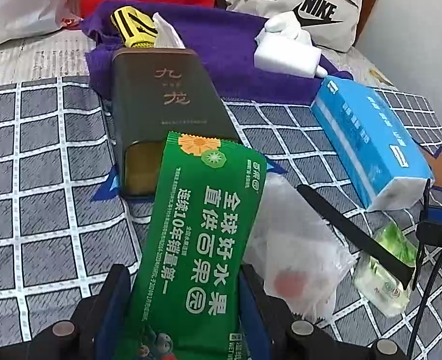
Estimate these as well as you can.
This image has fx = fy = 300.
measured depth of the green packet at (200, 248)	4.7 inches
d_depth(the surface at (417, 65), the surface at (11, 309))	19.0 inches
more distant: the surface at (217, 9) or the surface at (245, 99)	The surface at (217, 9)
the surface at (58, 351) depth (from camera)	2.3 inches
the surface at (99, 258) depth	6.9 inches
